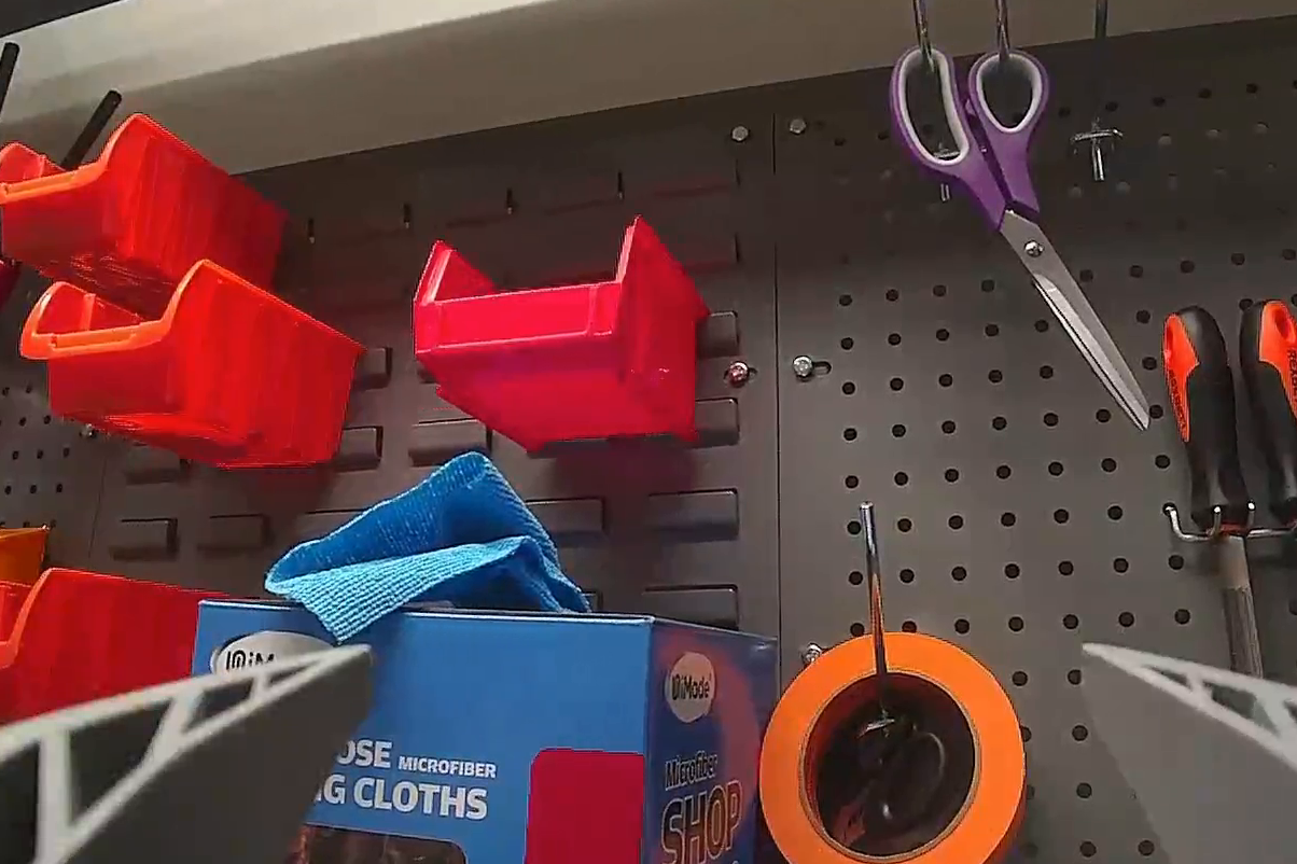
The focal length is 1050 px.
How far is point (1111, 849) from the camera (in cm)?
44.7
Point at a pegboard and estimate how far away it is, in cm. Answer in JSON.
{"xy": [943, 408], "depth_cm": 53.5}
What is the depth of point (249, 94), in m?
0.916
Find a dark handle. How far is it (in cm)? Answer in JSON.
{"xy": [1191, 349], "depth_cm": 48.0}
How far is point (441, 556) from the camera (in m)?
0.384
